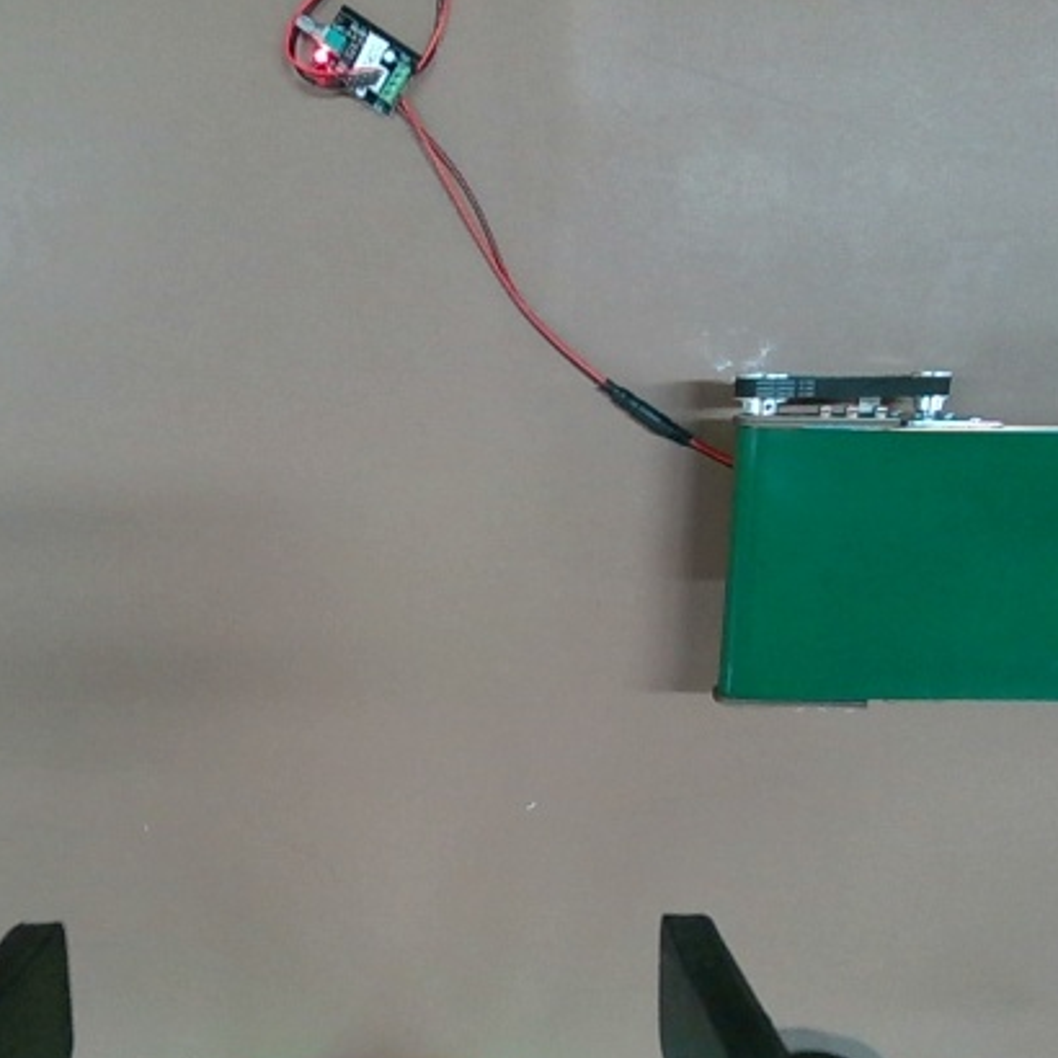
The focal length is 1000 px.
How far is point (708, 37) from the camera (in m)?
0.53
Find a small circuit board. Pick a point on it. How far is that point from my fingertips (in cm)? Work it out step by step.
Where the fingertips would meet: at (371, 941), depth: about 16.4 cm
Small circuit board: at (370, 63), depth: about 52.6 cm
Ahead = object depth - fingertip depth = 52.6 - 16.4 = 36.2 cm
Right of the fingertips: about -2.3 cm
Down from the fingertips: about -32.7 cm
Distance = sqrt(ahead^2 + right^2 + down^2) = sqrt(36.2^2 + (-2.3)^2 + (-32.7)^2) = 48.8 cm
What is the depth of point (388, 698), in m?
0.62
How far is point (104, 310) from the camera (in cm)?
56.9
